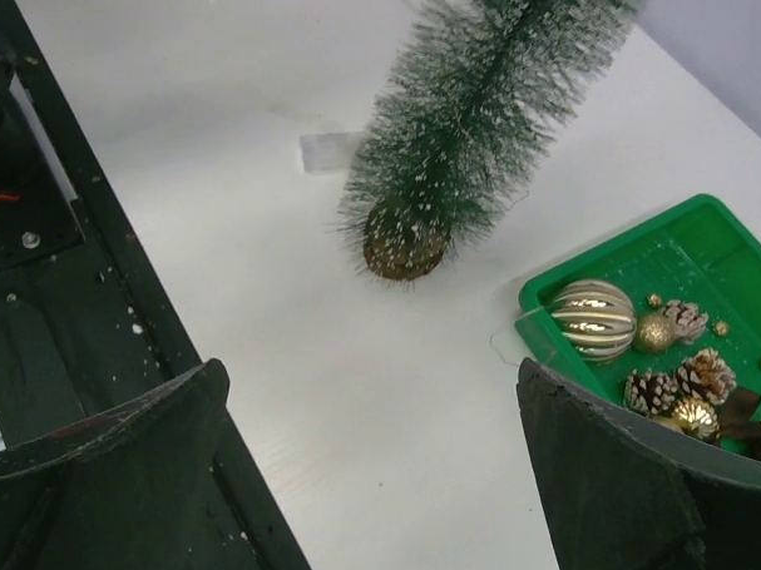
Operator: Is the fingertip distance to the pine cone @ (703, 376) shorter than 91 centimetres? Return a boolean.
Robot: true
